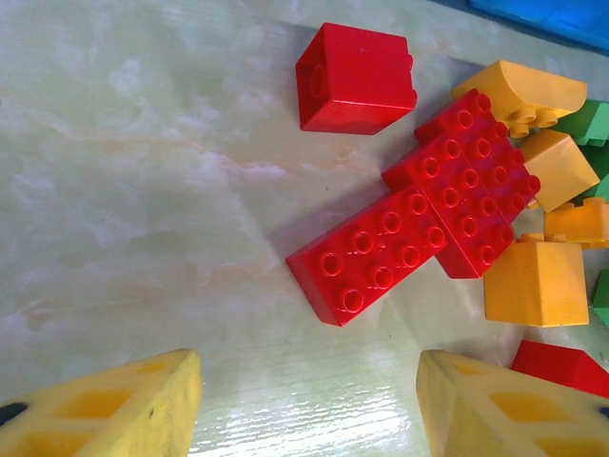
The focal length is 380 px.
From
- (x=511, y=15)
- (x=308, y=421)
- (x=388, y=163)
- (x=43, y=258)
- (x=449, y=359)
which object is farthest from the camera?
(x=511, y=15)

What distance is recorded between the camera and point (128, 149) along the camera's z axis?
0.14 m

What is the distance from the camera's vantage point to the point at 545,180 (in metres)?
0.20

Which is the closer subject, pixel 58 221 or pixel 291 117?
pixel 58 221

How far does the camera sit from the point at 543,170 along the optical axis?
0.647 ft

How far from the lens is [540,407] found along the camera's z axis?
6.8 centimetres

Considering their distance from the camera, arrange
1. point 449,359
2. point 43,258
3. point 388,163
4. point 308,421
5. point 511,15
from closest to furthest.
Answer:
point 449,359, point 43,258, point 308,421, point 388,163, point 511,15

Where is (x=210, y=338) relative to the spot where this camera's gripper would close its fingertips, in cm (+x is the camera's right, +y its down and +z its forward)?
(-3.7, 1.2, 4.7)

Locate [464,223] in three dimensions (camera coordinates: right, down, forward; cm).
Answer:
(7.2, -0.2, 16.8)

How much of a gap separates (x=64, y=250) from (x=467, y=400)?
129 millimetres

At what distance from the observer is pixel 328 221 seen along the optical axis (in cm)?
16.6

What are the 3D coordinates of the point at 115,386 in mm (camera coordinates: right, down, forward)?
(-36, 30, 70)

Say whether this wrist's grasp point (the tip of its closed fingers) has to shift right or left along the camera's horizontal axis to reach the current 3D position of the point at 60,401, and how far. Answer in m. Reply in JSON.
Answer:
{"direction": "left", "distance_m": 0.044}

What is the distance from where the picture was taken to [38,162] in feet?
0.42

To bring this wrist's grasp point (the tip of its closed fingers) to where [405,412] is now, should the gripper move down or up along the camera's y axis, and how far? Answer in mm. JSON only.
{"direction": "down", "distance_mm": 54}

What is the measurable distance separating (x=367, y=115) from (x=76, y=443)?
0.461ft

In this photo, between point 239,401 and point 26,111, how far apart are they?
129 mm

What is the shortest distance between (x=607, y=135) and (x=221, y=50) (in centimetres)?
21.3

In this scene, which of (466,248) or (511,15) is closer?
(466,248)

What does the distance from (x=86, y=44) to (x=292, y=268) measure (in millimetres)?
116

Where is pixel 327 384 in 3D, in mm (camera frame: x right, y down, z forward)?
(10, 66, 157)

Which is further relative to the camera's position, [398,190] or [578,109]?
[578,109]

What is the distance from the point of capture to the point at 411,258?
0.15 meters

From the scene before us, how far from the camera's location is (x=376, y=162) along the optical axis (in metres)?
0.18

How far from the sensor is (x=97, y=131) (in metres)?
0.14

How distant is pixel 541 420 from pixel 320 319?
10.1cm

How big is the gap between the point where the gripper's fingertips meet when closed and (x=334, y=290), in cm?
4.9
